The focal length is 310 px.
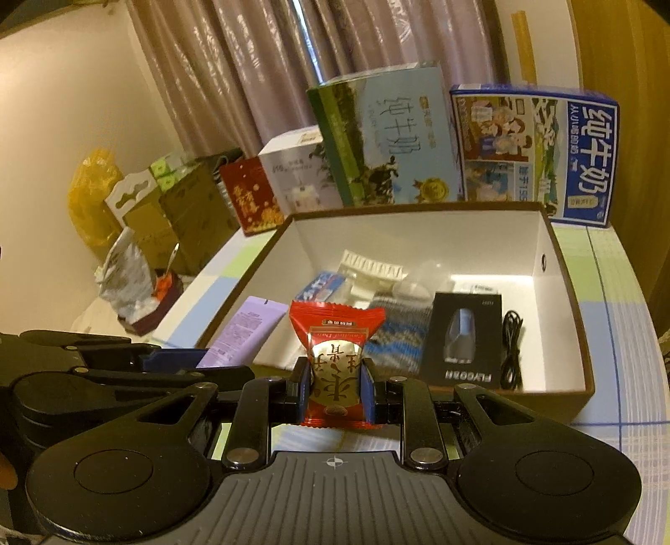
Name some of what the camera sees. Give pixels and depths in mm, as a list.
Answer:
- brown cardboard box [560, 259]: 238 mm
- red foil snack packet [335, 356]: 136 mm

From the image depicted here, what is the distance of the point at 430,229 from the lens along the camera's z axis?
1.243 ft

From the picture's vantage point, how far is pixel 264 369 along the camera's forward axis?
0.243 metres

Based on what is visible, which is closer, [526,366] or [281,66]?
[526,366]

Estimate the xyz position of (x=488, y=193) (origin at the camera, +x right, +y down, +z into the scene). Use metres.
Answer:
(0.260, -0.162, 0.468)

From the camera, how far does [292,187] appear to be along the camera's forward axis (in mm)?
553

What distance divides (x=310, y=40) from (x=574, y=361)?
144.4 cm

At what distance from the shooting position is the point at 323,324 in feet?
0.476

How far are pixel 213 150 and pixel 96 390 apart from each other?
1.944 m

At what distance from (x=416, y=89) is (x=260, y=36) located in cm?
124.5

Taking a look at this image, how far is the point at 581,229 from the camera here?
404 mm

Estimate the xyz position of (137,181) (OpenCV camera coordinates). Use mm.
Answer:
(-989, -543, 1287)

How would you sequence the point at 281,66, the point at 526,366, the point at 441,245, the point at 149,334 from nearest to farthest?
the point at 526,366, the point at 441,245, the point at 149,334, the point at 281,66

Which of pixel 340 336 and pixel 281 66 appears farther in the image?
pixel 281 66

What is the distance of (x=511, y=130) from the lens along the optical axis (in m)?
0.374

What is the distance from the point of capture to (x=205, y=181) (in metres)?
1.286

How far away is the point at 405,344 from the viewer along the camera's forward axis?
33.3cm

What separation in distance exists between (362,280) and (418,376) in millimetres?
171
